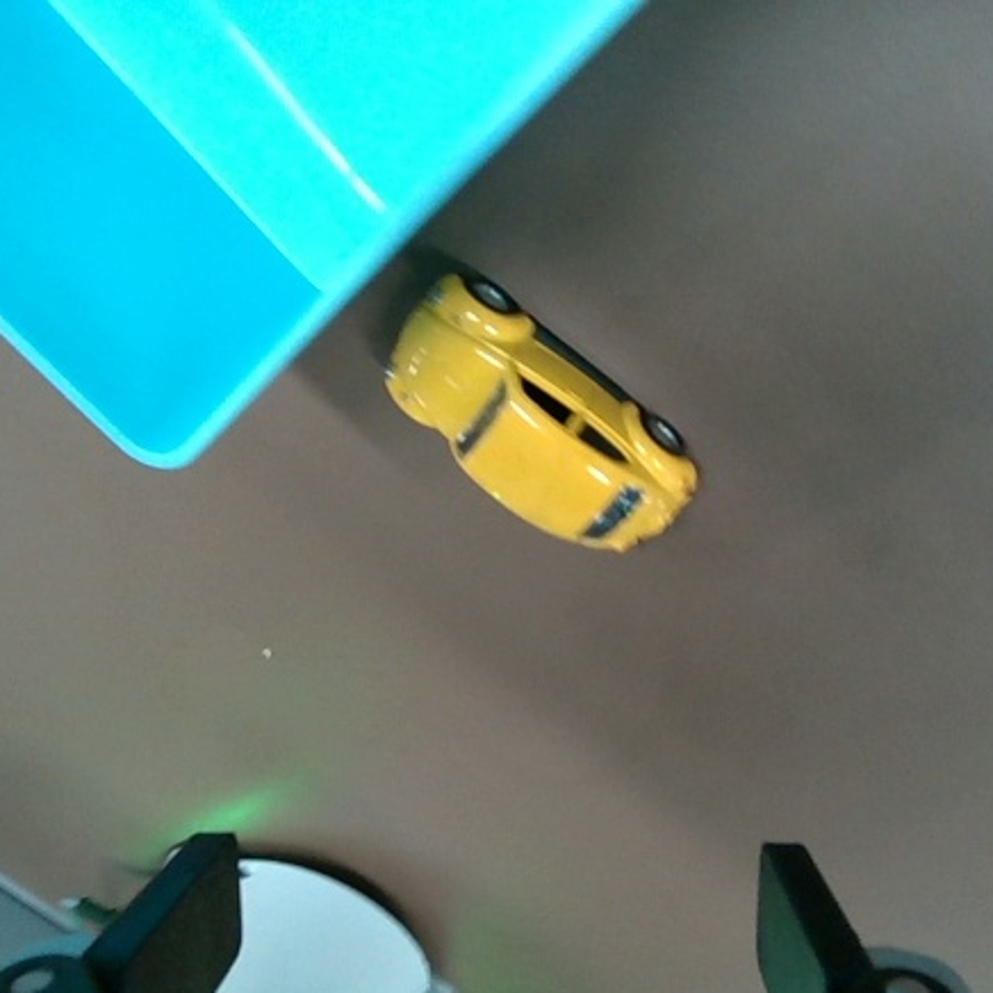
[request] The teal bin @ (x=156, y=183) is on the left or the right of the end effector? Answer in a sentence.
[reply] Relative to my fingers, the teal bin @ (x=156, y=183) is on my left.
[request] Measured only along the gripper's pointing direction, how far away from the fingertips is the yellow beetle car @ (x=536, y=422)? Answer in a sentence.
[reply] Looking down the gripper's axis, the fingertips are behind the yellow beetle car @ (x=536, y=422) by 0.107 meters.
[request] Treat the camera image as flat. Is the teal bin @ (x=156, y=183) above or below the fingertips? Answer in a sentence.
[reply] The teal bin @ (x=156, y=183) appears above the fingertips in the camera image.
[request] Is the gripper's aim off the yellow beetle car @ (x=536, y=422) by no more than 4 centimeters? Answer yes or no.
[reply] no
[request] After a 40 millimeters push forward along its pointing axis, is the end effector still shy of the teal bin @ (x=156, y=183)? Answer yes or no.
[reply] yes
